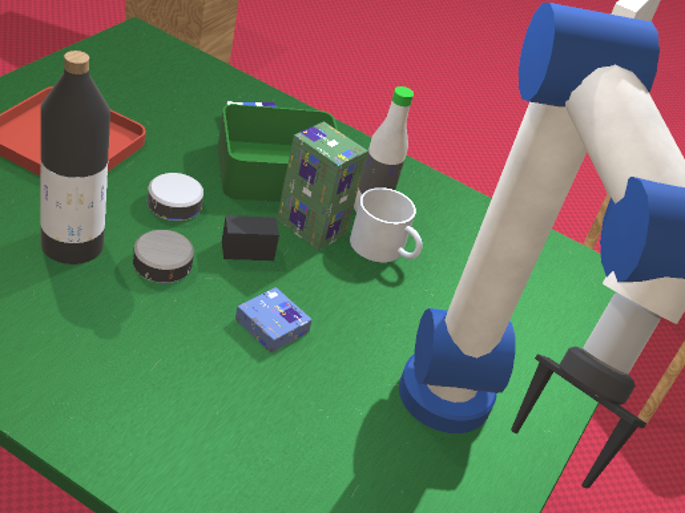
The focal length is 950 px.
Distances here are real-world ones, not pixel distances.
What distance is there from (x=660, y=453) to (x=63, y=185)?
62.36 inches

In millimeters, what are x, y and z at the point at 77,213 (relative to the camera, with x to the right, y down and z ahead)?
(-361, -59, 1299)

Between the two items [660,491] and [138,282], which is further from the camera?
[660,491]

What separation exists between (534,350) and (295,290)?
36.6 cm

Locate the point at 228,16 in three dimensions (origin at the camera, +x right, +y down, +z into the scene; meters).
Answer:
(-0.339, -0.712, 2.823)

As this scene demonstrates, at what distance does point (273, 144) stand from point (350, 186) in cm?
28.2

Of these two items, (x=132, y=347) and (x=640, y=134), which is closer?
(x=640, y=134)

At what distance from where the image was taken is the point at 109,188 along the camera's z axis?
1.502 meters

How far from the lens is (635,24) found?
36.61 inches

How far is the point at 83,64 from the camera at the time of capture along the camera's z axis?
1.185m

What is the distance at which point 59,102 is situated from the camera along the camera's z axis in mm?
1203

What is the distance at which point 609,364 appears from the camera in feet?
2.873

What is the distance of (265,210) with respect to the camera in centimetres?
153.7

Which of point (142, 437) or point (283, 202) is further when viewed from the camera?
point (283, 202)

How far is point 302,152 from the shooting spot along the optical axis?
142.1cm

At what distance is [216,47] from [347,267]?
5.145 feet

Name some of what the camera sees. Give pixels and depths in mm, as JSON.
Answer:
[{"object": "can", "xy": [162, 255], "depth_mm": 1357}, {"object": "mug", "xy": [382, 234], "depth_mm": 1461}, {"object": "bottle", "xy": [73, 165], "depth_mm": 1245}]

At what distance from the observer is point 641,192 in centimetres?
84.8
